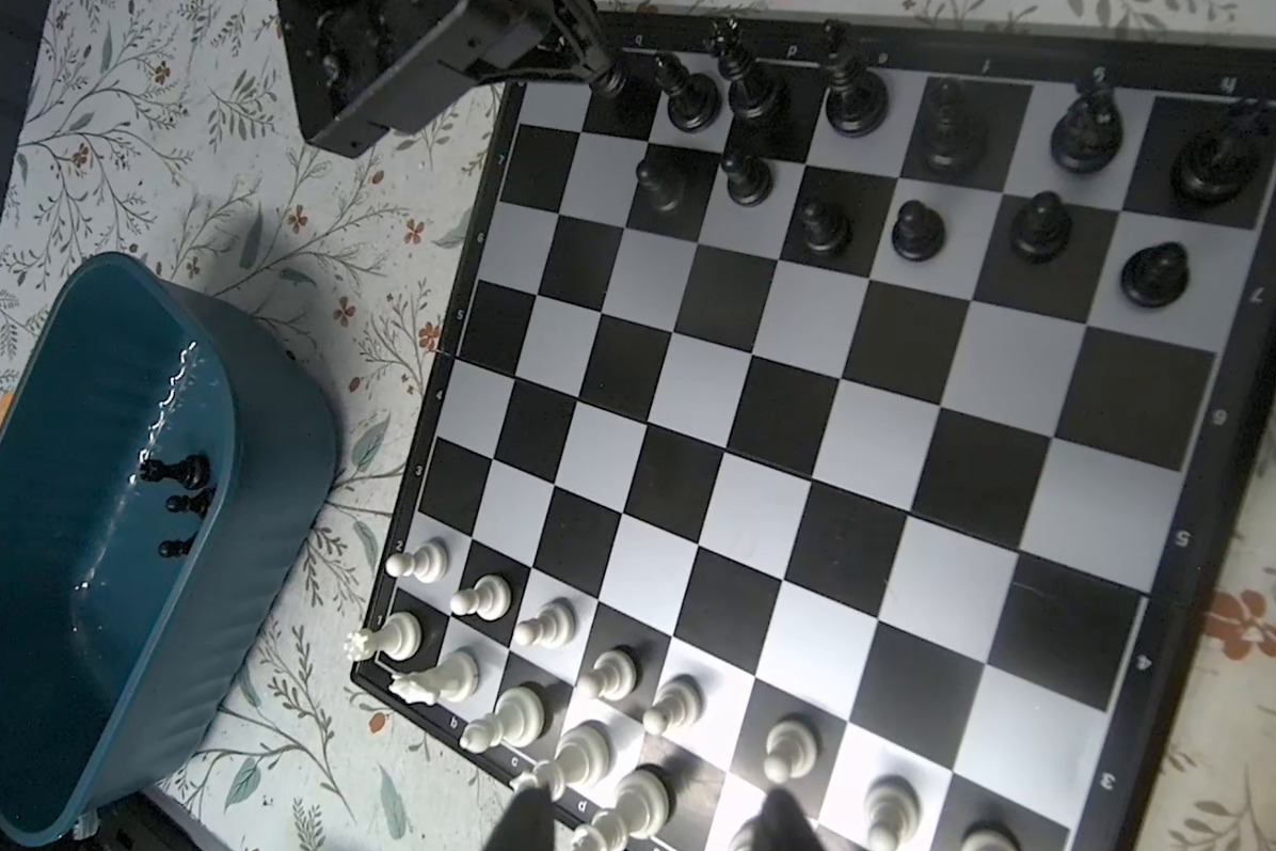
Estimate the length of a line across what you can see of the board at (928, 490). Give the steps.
Actual size ≈ 27.8 cm
Edges: (439, 339), (1214, 579)
Size in pixels = √((1214 - 439)² + (579 - 339)²) = 811 px
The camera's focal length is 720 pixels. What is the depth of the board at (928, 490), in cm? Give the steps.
Depth = focal length · actual size / size in pixels = 720 · 27.8 / 811 = 24.7 cm
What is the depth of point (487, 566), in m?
0.290
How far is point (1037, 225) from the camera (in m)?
0.200
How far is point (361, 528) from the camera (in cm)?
34.3
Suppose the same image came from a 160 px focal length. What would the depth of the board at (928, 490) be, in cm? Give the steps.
Depth = focal length · actual size / size in pixels = 160 · 27.8 / 811 = 5.5 cm
